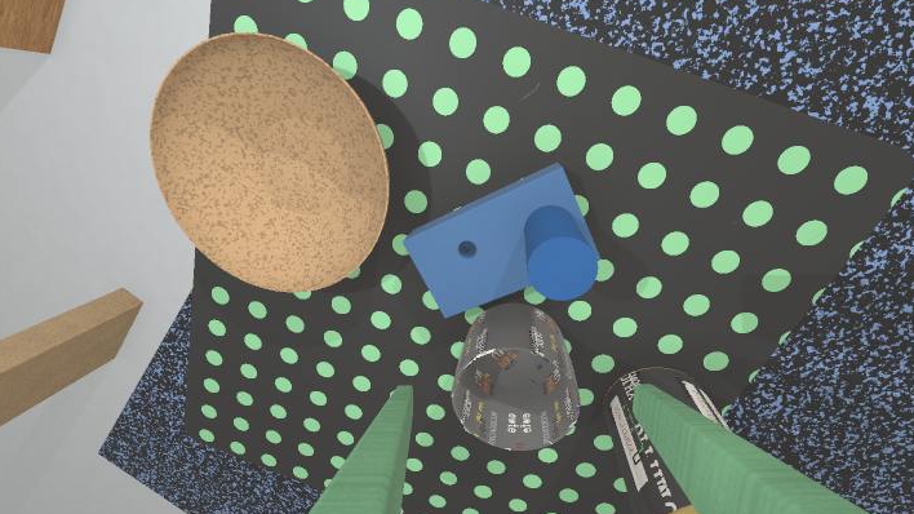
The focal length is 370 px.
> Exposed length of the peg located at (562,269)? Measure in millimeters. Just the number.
63
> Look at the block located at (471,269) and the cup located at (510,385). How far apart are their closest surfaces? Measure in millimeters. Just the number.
15
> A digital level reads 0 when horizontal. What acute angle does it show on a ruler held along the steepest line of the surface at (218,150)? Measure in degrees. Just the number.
35
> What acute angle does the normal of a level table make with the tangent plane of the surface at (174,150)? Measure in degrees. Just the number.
34
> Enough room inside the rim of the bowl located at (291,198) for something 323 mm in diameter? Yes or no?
No
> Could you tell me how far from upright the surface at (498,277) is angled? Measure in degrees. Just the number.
90
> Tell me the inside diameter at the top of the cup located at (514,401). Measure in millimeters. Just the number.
76
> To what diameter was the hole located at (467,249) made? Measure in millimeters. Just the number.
12
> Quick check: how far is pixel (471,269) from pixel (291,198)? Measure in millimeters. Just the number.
146
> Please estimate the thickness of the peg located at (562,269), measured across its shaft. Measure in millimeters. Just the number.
31
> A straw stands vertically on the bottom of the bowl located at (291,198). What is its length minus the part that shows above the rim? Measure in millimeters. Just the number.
41
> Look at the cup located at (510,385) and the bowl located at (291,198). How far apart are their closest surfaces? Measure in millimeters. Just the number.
89
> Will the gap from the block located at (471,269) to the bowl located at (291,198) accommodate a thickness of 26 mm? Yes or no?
No
